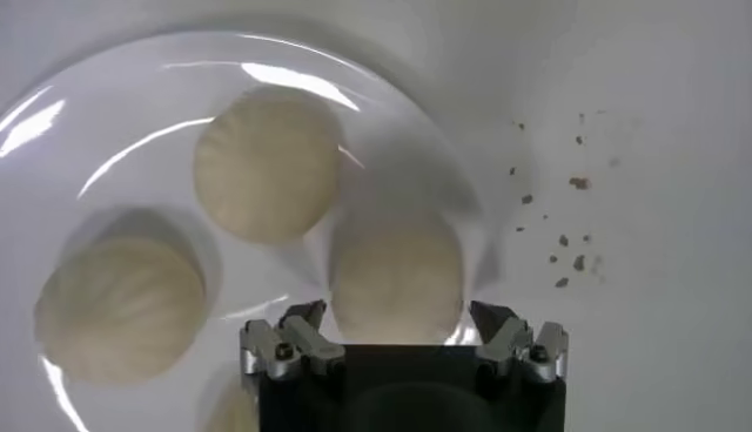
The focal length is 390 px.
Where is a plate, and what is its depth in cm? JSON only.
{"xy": [100, 133], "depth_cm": 21.6}
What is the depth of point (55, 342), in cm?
18.5
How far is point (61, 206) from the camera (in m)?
0.22
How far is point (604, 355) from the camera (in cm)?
27.6
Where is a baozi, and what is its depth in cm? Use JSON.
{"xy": [121, 305], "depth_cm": 18.8}
